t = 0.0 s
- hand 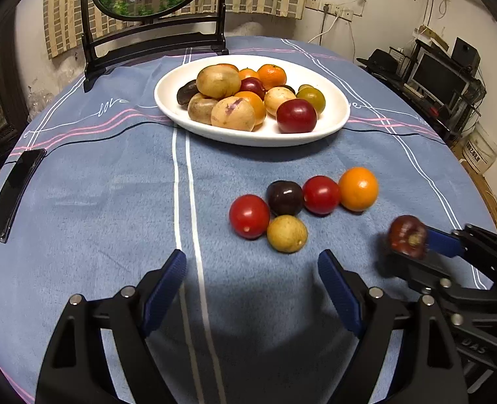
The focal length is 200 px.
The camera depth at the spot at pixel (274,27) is 80.2 centimeters.
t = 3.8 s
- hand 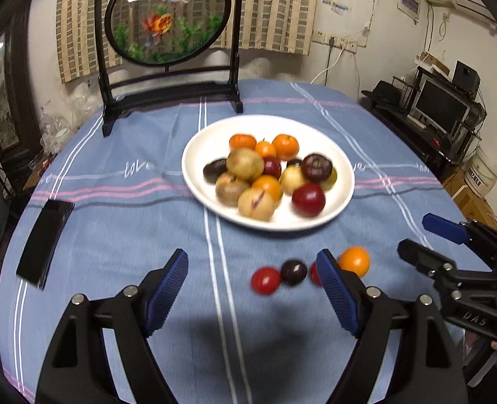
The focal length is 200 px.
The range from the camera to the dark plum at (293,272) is 18.1 centimeters.
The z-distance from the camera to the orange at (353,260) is 18.3 centimeters.
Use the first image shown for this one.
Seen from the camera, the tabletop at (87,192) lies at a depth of 14.9 centimeters.
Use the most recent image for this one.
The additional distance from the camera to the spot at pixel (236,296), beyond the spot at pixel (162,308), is 11.0 centimeters.
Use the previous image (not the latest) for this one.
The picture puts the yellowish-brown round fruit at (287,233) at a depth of 12.3 centimeters.
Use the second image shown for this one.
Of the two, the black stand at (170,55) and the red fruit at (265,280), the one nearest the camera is the red fruit.
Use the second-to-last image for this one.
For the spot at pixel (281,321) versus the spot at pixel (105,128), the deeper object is the spot at pixel (105,128).
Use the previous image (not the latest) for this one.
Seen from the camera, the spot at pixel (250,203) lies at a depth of 13.1 centimeters.
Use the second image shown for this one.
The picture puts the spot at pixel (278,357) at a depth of 14.4 centimeters.
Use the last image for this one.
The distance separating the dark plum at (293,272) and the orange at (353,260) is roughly 6.7 centimeters.
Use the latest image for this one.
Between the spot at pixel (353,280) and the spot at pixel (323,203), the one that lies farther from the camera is the spot at pixel (323,203).
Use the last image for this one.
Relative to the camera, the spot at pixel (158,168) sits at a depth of 28.8 centimeters.
